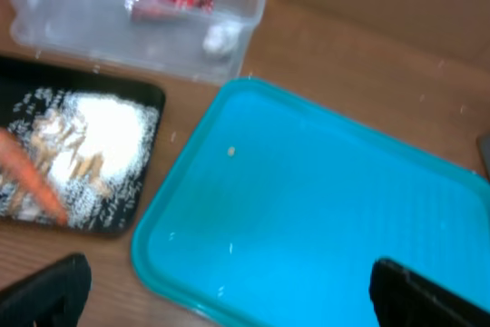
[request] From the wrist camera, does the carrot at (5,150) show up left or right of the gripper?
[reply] left
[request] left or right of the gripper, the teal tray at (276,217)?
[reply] right
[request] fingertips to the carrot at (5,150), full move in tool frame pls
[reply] left by 0.219 m / down by 0.040 m / forward by 0.189 m
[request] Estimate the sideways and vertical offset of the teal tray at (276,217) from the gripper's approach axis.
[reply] right by 0.051 m / down by 0.128 m
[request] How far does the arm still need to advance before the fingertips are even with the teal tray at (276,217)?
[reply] approx. 0.203 m
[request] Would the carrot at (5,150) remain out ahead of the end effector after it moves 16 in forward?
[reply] no
